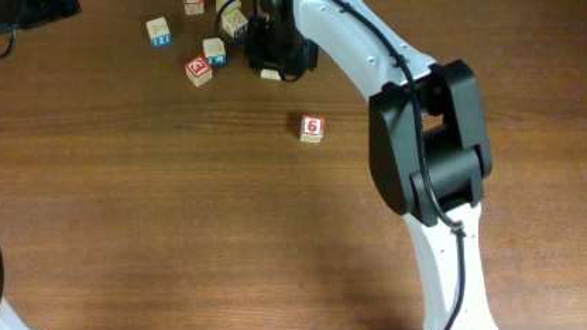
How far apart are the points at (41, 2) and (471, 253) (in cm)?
51.8
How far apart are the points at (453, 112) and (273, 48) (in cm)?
30.2
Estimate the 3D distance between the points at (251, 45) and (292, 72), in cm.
7.0
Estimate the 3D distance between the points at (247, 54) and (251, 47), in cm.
1.2
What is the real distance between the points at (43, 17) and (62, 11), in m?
0.028
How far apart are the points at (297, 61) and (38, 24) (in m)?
0.345
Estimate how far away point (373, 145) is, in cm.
59.8
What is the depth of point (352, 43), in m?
0.620
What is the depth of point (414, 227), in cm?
61.3
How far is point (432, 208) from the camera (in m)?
0.580
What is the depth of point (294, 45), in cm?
82.6
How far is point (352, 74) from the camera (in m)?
0.644
